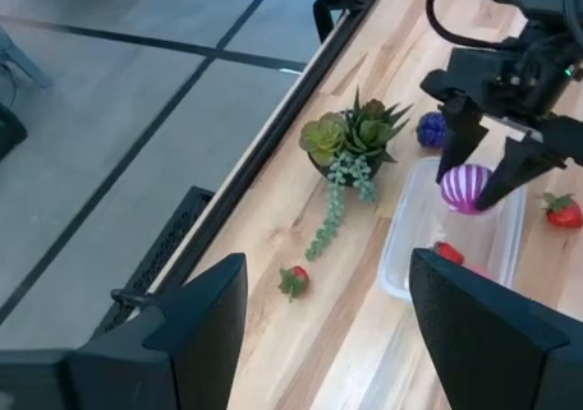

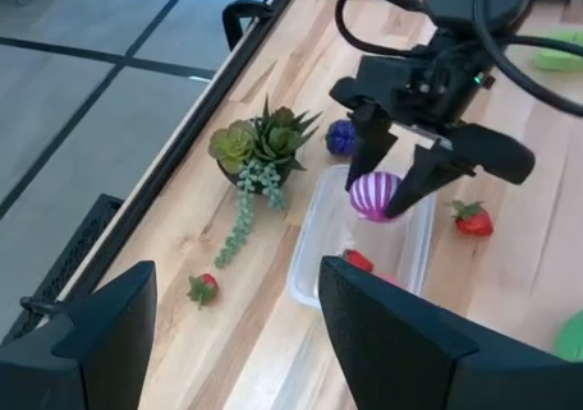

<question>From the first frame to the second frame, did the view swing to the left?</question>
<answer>No</answer>
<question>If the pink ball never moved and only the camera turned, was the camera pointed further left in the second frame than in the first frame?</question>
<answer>No</answer>
